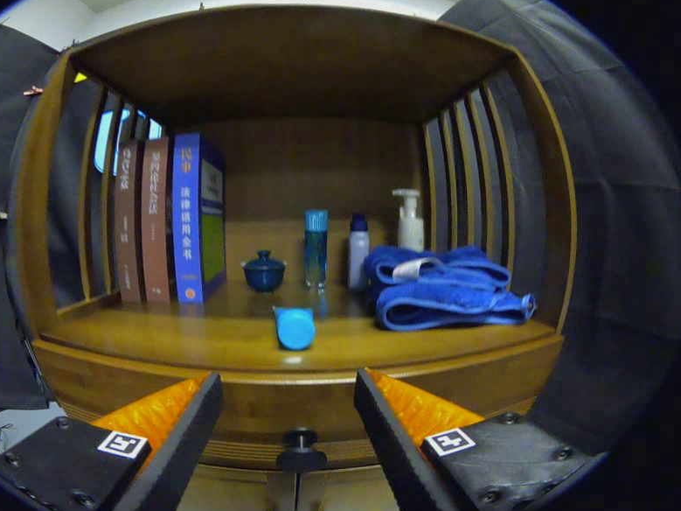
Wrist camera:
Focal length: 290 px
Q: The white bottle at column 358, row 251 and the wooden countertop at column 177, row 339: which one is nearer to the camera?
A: The wooden countertop.
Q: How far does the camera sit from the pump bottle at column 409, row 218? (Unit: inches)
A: 18.2 inches.
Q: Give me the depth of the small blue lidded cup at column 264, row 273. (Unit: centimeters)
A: 44.6 centimeters.
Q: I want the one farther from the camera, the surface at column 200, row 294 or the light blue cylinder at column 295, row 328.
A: The surface at column 200, row 294.
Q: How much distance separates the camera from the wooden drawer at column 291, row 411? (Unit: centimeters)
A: 18.8 centimeters.
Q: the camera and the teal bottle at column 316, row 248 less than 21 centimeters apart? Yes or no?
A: No.
